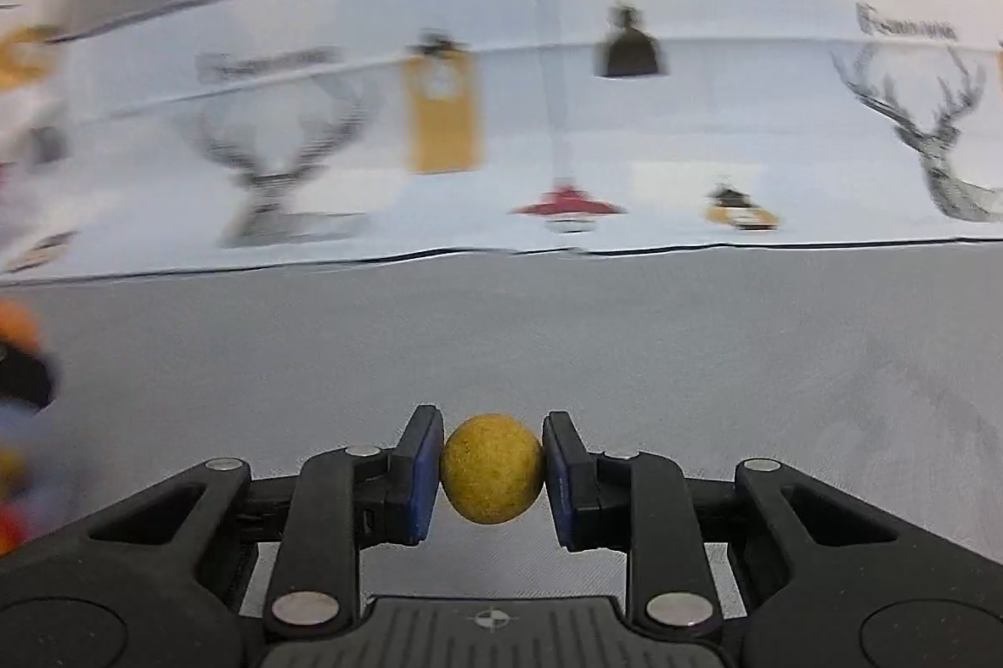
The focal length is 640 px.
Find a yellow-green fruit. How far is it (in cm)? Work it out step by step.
Position in the image: (493, 457)
Edge pixels: (486, 415), (496, 523)
Size in pixels = sqrt((496 - 486)^2 + (523 - 415)^2) = 108 px
True size: about 2.2 cm
Depth = focal length * true size / size in pixels = 640 * 2.2 / 108 = 13.0 cm
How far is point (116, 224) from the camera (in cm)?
50.9
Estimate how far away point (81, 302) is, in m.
0.41
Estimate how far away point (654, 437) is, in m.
0.29
